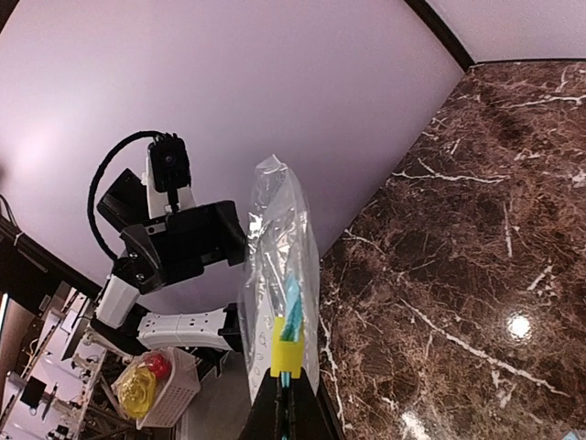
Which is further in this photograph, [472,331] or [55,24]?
[55,24]

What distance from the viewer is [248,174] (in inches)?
25.19

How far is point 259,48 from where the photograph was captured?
0.562 m

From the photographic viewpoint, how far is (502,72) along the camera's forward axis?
487mm

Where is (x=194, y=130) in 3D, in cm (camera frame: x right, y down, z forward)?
(-17.9, -17.9, 59.0)

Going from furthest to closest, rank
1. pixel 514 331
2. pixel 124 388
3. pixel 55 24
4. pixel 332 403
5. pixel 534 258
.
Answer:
pixel 124 388 → pixel 55 24 → pixel 332 403 → pixel 534 258 → pixel 514 331

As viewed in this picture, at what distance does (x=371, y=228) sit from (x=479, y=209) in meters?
0.233

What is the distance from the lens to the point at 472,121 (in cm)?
50.3

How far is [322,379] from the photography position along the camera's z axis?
0.460 meters

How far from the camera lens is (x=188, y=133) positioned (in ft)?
1.935

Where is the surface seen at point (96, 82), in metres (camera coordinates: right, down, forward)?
(-0.382, -0.282, 0.517)

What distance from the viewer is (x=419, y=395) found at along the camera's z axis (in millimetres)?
313

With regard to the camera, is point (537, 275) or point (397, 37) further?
point (397, 37)

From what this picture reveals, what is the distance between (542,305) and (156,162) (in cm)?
42.4

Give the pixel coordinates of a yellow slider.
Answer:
(287, 353)

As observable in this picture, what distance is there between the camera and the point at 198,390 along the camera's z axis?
759 millimetres

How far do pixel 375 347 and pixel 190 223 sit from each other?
0.312 meters

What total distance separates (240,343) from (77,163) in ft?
1.622
